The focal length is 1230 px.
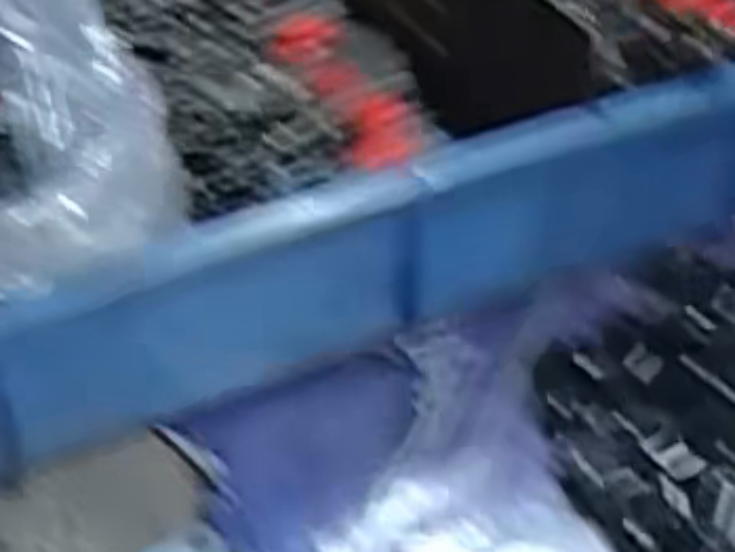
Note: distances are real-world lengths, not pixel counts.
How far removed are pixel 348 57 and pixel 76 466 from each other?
8.45 inches

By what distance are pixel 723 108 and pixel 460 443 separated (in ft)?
0.507

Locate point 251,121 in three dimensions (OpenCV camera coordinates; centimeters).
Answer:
(-4.6, -6.0, 48.4)

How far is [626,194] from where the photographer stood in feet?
1.476

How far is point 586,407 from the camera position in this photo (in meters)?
0.426

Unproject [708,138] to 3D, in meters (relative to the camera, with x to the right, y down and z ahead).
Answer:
(0.121, -0.049, 0.453)

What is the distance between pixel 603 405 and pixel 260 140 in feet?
0.542

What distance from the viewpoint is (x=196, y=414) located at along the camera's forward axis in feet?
1.438

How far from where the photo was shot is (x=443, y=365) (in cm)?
45.6

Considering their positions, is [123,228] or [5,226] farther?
[123,228]

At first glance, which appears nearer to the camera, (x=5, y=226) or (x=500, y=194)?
(x=5, y=226)

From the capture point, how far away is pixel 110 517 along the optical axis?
15.87 inches

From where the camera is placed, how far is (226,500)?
40.0 centimetres

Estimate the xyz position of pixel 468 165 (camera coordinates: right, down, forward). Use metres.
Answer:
(0.034, -0.037, 0.424)

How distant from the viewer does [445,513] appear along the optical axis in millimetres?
401

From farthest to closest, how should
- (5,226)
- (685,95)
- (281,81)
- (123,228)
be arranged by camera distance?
(281,81) → (685,95) → (123,228) → (5,226)

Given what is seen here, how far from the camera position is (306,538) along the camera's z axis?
1.273ft

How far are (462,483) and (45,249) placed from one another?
15.6 cm

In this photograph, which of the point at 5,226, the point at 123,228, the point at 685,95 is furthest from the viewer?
the point at 685,95

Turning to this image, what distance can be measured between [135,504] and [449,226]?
14.1 centimetres

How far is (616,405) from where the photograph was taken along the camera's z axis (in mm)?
423

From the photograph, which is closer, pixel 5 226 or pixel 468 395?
pixel 5 226

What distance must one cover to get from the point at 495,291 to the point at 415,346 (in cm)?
3.6
